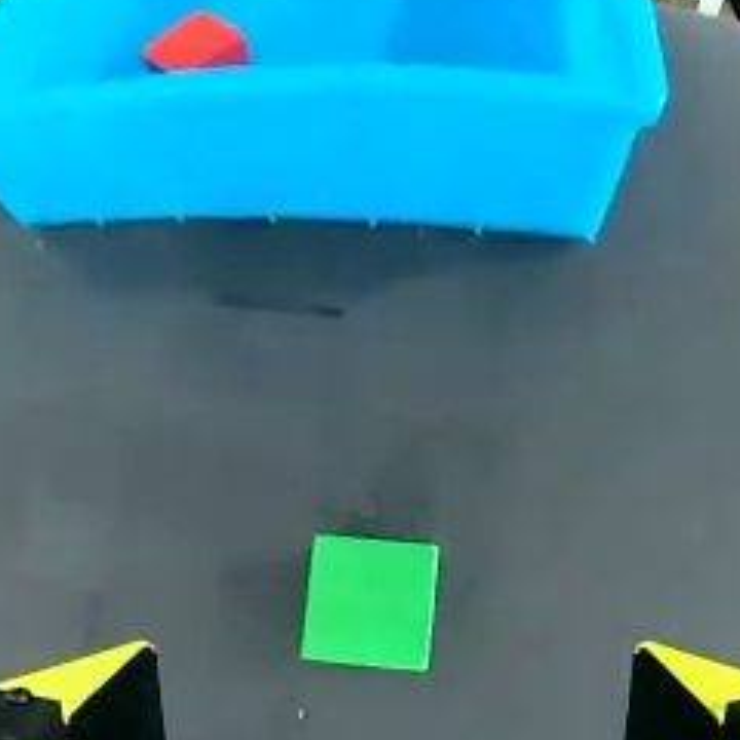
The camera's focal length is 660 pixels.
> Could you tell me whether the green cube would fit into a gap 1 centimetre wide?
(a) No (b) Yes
a
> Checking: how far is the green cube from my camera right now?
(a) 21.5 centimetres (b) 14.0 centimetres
b
